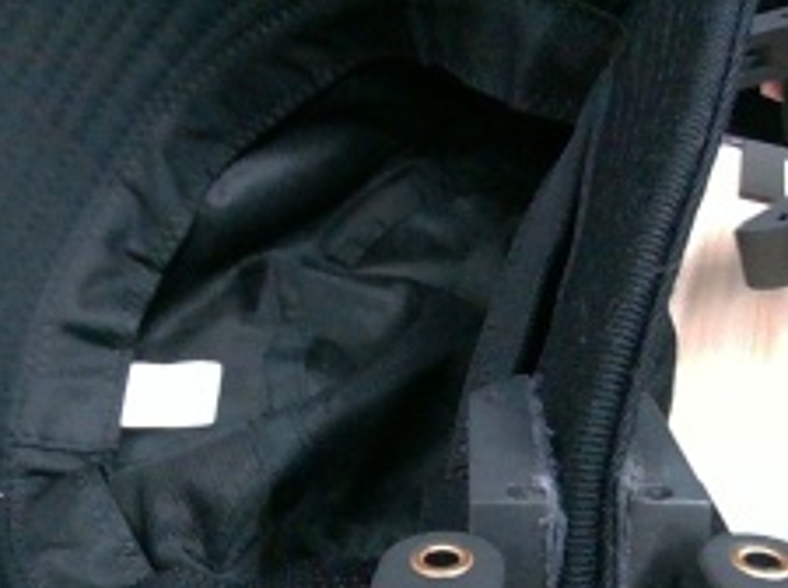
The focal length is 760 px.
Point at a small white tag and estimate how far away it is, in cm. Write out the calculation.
Position in the image: (169, 386)
Edge pixels: (127, 395), (218, 395)
Apparent size = 218 - 127 = 91 px
Physical size ≈ 3.0 cm
Distance = focal length * physical size / apparent size = 760 * 3.0 / 91 = 25.1 cm
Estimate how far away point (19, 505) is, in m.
0.22
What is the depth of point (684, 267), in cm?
31.3
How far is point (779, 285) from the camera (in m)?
0.21
